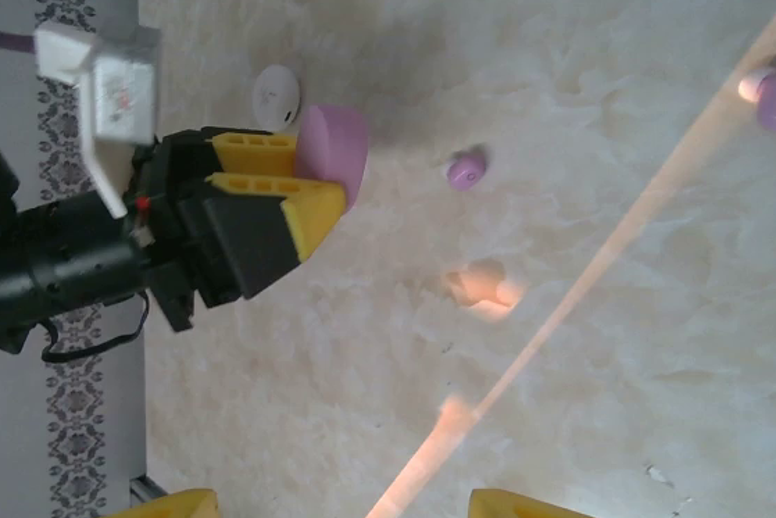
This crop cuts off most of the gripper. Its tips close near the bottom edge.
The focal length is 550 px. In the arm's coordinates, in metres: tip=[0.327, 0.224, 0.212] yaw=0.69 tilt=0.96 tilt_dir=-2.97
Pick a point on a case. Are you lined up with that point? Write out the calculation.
Case: at (335, 142)
Spot straight below the gripper: (725, 383)
Error right in the image ≈ -0.135 m
Error up in the image ≈ 0.110 m
Image right, in the arm's axes = (cos(yaw), sin(yaw)) = (cos(0.69), sin(0.69)) = (0.771, 0.637)
Image up, in the arm's axes = (-sin(yaw), cos(yaw)) = (-0.637, 0.771)
Move = error right * image right + error up * image up = -0.135 * (0.771, 0.637) + 0.110 * (-0.637, 0.771) = (-0.174, -0.001) m
New position = tip + move = (0.327, 0.224) + (-0.174, -0.001) = (0.153, 0.223) m
Length of the move = sqrt((-0.174)^2 + (-0.001)^2) = 0.174 m
Lined up (within 0.02 m)? 0.174 >= 0.02, so no
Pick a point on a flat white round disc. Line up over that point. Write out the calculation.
Flat white round disc: at (278, 95)
Spot straight below the gripper: (725, 383)
Error right in the image ≈ -0.304 m
Error up in the image ≈ 0.196 m
Image right, in the arm's axes = (cos(yaw), sin(yaw)) = (cos(0.69), sin(0.69)) = (0.771, 0.637)
Image up, in the arm's axes = (-sin(yaw), cos(yaw)) = (-0.637, 0.771)
Move = error right * image right + error up * image up = -0.304 * (0.771, 0.637) + 0.196 * (-0.637, 0.771) = (-0.359, -0.043) m
New position = tip + move = (0.327, 0.224) + (-0.359, -0.043) = (-0.032, 0.181) m
Length of the move = sqrt((-0.359)^2 + (-0.043)^2) = 0.362 m
Lined up already (within 0.02 m)? 0.362 >= 0.02, so no
